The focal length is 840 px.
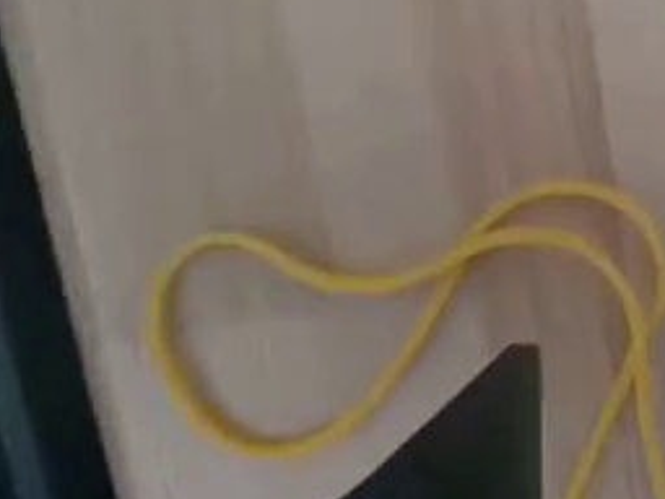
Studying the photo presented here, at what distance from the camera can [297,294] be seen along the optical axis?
141 mm

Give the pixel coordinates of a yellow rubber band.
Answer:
[416,339]

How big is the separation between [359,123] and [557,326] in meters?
0.04

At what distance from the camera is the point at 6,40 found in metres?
0.15

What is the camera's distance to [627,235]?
125mm

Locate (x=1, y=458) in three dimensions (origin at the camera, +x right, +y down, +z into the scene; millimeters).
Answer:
(-53, 34, 154)

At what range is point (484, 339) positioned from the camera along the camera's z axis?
134 millimetres

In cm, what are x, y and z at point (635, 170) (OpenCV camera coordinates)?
(4.6, -1.2, 12.3)

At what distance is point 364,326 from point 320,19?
4.8cm

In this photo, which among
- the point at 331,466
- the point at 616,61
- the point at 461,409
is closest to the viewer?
the point at 461,409

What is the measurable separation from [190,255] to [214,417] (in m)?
0.03

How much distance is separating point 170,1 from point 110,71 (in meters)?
0.01

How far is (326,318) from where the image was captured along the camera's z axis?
14.0 centimetres

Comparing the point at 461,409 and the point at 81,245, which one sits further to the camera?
the point at 81,245

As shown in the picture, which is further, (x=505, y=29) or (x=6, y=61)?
(x=6, y=61)

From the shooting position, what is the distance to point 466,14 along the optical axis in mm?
126

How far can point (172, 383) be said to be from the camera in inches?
5.86

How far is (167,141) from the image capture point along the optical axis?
0.14 metres
